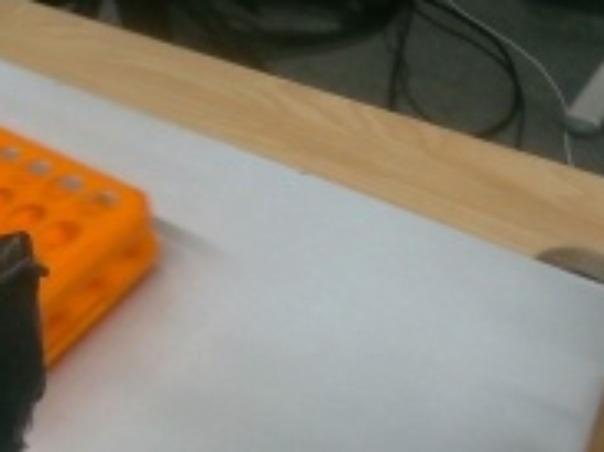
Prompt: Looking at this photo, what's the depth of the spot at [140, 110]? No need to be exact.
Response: 49cm

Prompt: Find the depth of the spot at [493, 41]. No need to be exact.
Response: 167cm

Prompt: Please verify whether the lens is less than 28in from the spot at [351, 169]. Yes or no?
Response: yes

